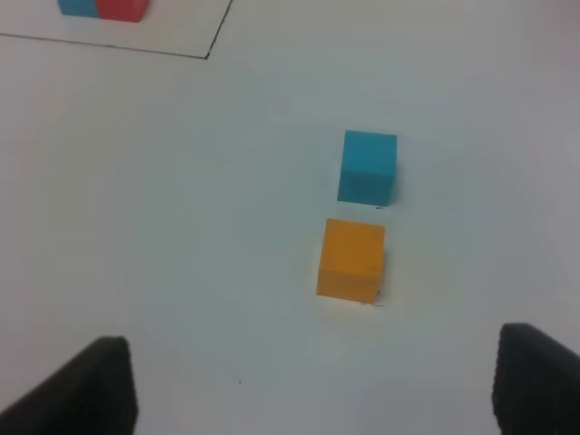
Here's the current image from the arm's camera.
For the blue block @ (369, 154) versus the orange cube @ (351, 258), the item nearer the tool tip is the orange cube.
